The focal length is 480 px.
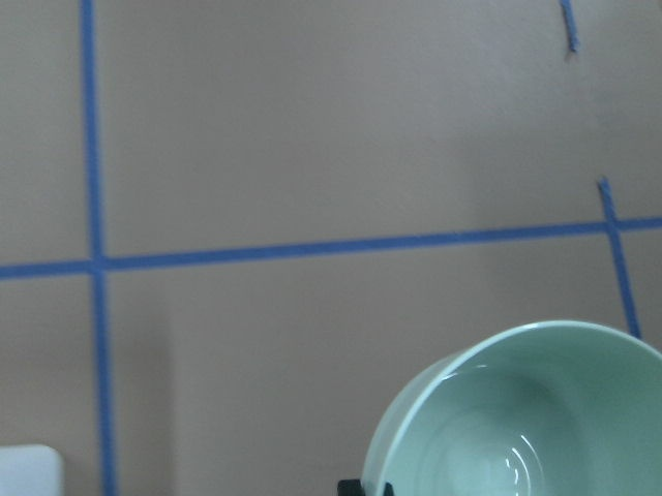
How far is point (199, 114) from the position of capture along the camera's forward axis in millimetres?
366

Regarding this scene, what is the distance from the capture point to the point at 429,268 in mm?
368

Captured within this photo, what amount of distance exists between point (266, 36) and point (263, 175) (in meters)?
0.115

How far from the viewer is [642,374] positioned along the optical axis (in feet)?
0.602

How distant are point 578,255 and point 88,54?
1.350 ft

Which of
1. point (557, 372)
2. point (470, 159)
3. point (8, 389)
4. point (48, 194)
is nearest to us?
point (557, 372)

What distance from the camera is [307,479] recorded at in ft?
1.090

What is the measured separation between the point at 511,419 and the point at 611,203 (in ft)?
0.868

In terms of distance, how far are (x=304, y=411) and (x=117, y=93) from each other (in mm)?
273

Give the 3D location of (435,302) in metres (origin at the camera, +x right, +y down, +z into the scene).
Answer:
(0.079, 0.039, 0.364)

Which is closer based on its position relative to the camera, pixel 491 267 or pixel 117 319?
pixel 117 319

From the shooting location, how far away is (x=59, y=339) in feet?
1.075

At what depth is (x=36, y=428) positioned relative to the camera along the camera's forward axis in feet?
1.040

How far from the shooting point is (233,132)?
1.203 feet

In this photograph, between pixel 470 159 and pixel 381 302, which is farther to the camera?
pixel 470 159

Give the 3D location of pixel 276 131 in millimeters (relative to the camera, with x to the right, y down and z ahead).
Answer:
(-42, -92, 371)

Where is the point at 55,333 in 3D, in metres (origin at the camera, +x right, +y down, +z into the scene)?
(-0.189, 0.056, 0.328)

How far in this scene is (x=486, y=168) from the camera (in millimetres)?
387

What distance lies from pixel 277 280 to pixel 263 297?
1.6 centimetres

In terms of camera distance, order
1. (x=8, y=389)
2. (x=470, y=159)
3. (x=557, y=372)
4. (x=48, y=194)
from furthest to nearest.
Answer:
(x=470, y=159), (x=48, y=194), (x=8, y=389), (x=557, y=372)

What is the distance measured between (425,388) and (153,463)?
23.8 cm

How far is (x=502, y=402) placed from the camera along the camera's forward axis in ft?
0.693
